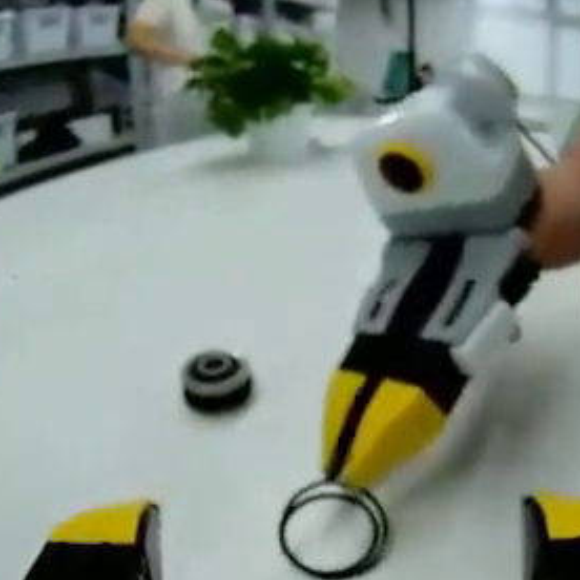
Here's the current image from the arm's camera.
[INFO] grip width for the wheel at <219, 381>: 4.1 centimeters.
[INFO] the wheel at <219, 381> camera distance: 24.4 centimeters.
